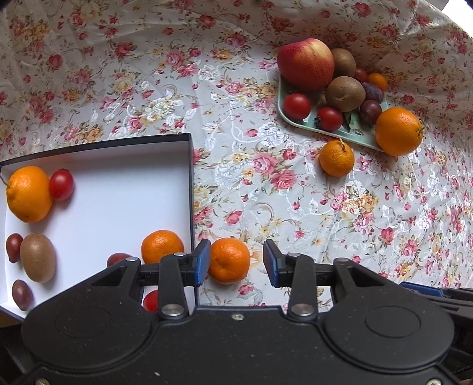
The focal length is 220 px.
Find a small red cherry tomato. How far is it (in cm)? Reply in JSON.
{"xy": [150, 299], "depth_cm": 17.7}
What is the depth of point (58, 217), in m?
0.206
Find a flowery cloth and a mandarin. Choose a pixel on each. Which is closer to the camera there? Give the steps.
Flowery cloth: at (295, 207), depth: about 23.8 cm
Mandarin: at (229, 261), depth: about 18.7 cm
Depths: 18.7 < 23.8
Closer: mandarin
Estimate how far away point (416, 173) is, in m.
0.267
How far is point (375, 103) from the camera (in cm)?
25.2
